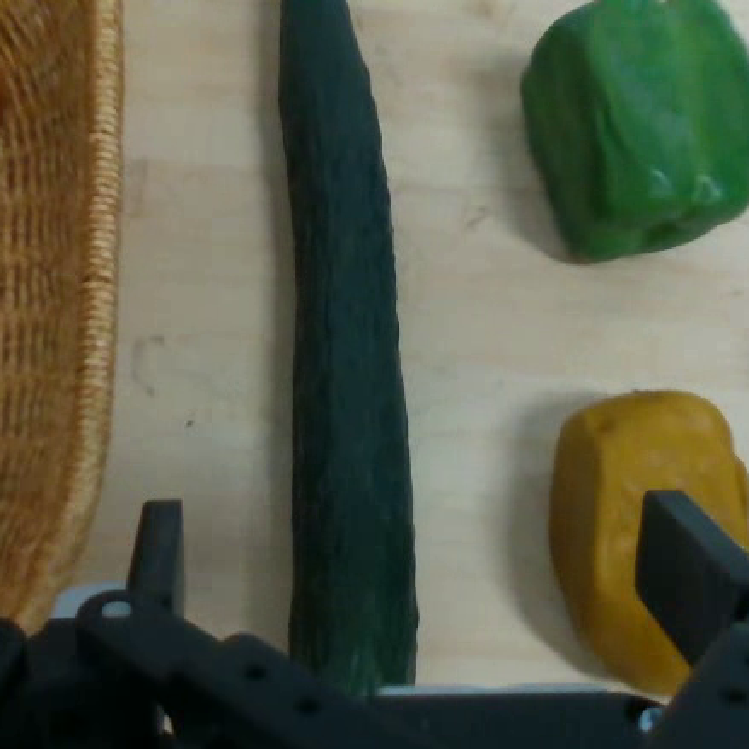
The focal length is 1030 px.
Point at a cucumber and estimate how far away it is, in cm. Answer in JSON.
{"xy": [354, 592], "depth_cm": 30.4}
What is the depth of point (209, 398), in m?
0.355
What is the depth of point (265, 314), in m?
0.366
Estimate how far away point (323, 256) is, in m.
0.341
